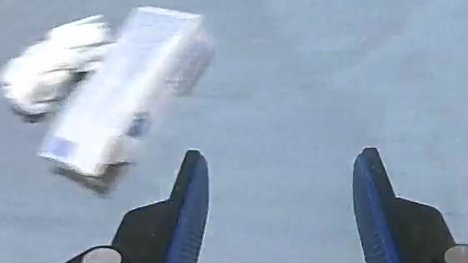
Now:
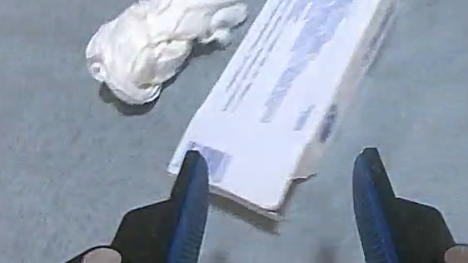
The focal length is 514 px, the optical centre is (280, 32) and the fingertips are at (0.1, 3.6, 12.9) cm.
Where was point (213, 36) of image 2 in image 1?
[88, 67]
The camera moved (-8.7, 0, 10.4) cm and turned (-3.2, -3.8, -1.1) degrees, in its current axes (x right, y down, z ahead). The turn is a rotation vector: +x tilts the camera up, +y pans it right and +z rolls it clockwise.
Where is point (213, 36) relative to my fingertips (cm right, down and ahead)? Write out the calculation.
Same point in image 1: (88, 67)
Lens distortion: too large to triangulate
Depth by eye ~ 28.5 cm
Right of the camera = (x - centre x) * depth / focal length = (213 - 280) * 28.5 / 514 = -3.7 cm
Down from the camera = (y - centre y) * depth / focal length = (36 - 32) * 28.5 / 514 = 0.2 cm
From the fingertips = (right, down, depth) - fingertips = (-3.7, 0.2, 28.5) - (0.1, 3.6, 12.9) = (-3.8, -3.4, 15.6) cm
If I closed now, would that point be between the fingertips? no
